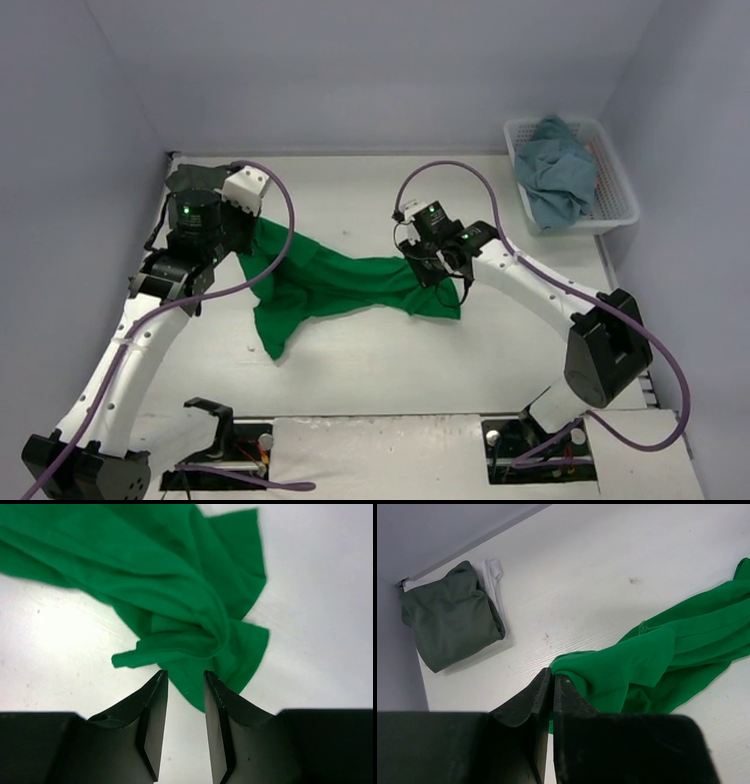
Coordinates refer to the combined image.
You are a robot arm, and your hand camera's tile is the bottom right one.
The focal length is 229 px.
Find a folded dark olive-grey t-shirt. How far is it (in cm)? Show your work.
Position in the image: (450, 620)
Endpoints: (414, 636), (488, 597)
Span in the image = sqrt((488 - 414)^2 + (636 - 597)^2) = 84 px
Physical span: about 15.9 cm
Distance from the camera = focal length * physical span / span in the image = 229 * 15.9 / 84 = 43.3 cm
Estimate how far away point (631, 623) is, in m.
0.41
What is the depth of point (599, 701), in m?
0.17
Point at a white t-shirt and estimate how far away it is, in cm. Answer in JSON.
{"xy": [495, 571], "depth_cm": 48.7}
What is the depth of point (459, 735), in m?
0.03
